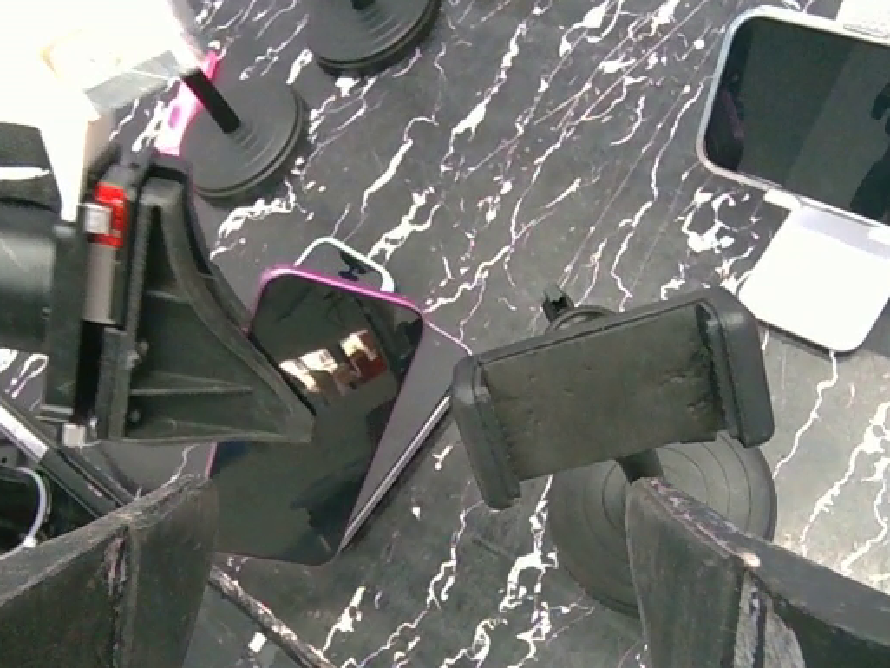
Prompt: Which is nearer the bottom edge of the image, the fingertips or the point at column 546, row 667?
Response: the point at column 546, row 667

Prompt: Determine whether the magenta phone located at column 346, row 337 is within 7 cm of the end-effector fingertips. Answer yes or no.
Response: no

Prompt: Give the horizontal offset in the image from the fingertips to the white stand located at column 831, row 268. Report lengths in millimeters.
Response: right: 207 mm

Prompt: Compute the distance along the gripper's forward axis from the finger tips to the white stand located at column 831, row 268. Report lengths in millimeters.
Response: 222 mm

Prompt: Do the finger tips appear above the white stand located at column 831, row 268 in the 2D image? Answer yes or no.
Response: no

